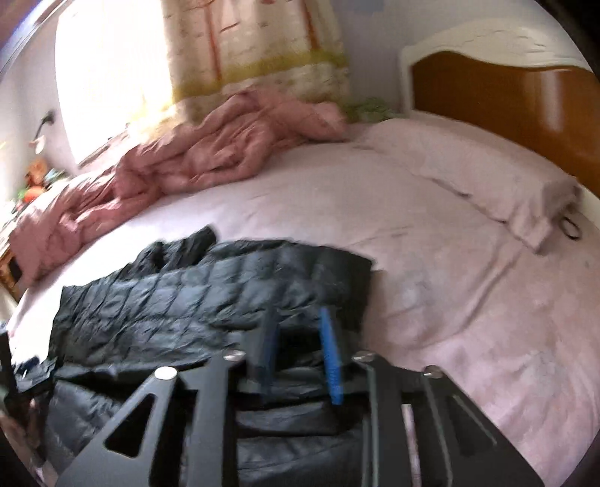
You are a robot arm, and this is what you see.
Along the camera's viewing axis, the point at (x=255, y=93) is 71 cm out.
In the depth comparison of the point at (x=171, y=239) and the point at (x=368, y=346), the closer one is the point at (x=368, y=346).
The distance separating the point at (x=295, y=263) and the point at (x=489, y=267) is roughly 25 cm.
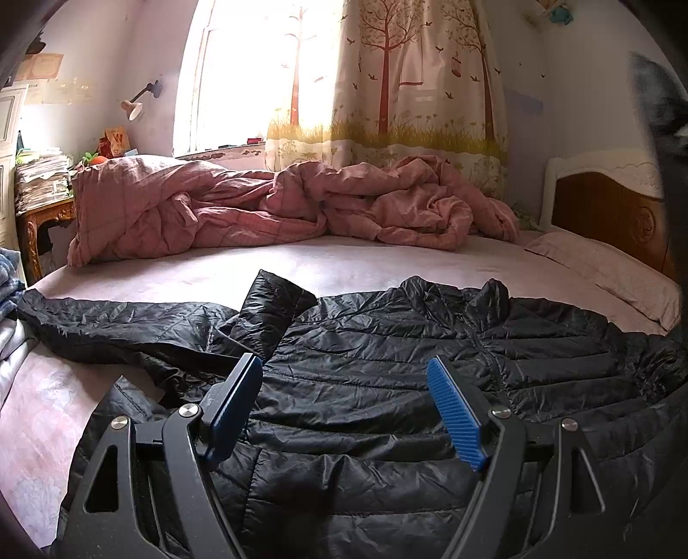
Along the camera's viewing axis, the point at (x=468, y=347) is 24 cm out.
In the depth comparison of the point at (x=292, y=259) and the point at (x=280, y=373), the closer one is the point at (x=280, y=373).
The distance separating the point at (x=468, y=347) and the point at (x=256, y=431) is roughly 21 cm.
